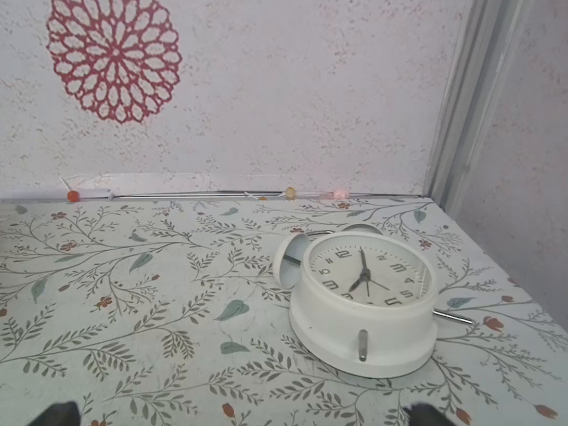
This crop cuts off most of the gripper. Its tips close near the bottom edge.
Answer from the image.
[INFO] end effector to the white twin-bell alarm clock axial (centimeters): 16
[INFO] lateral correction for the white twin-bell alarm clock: right
